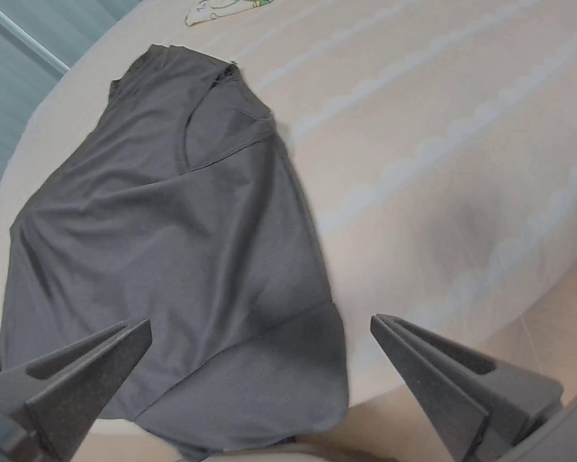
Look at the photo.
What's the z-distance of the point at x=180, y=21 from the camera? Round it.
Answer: The range from the camera to the point at x=180, y=21 is 14in.
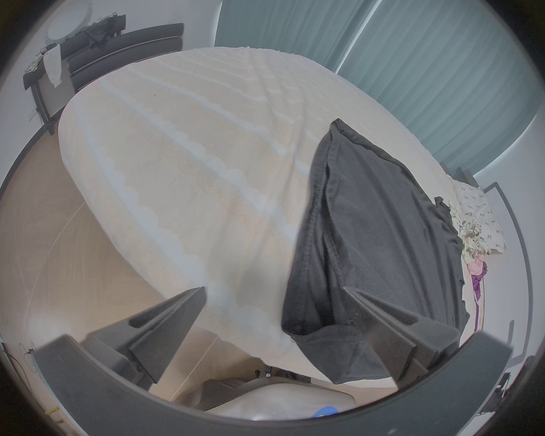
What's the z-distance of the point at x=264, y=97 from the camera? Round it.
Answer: The range from the camera to the point at x=264, y=97 is 9in.
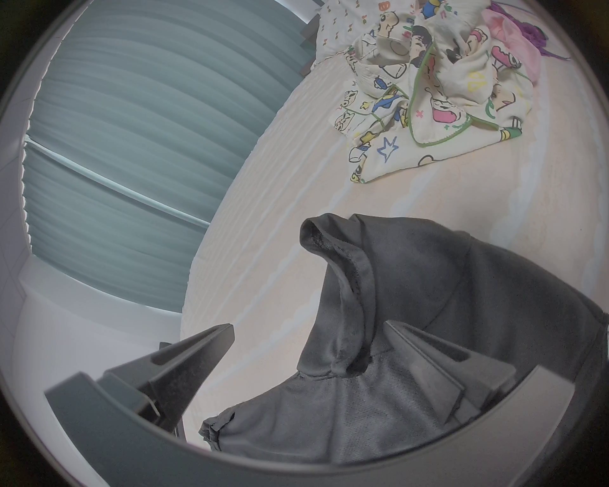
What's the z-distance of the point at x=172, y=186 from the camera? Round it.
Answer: The range from the camera to the point at x=172, y=186 is 41in.
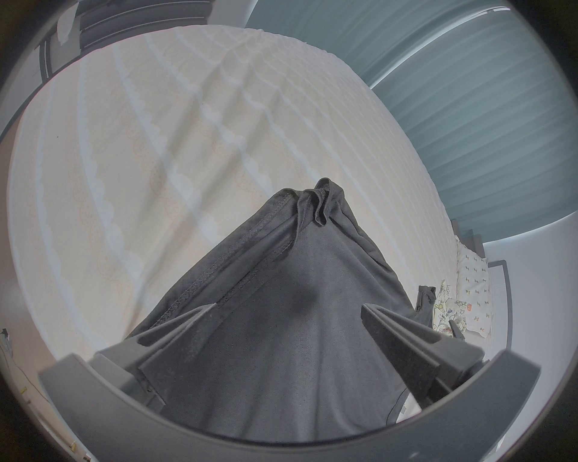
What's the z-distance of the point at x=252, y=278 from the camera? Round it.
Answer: The range from the camera to the point at x=252, y=278 is 5in.
